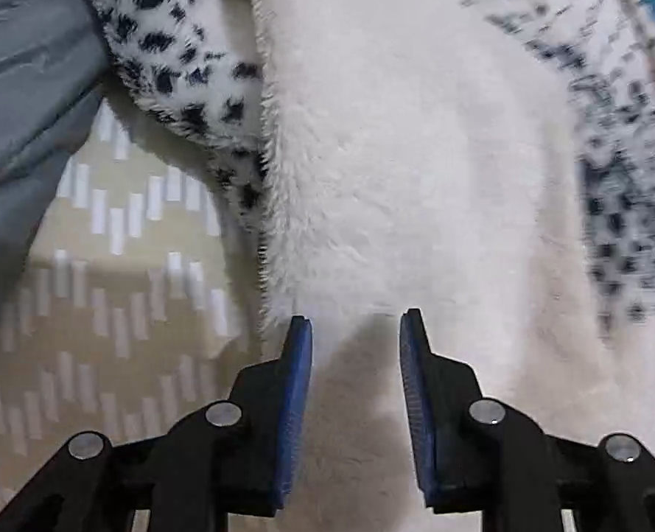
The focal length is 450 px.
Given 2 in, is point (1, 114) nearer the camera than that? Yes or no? no
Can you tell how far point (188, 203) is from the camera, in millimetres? about 132 mm
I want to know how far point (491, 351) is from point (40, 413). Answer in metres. about 0.141 m
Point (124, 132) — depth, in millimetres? about 128 mm
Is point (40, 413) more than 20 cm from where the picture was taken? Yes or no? no
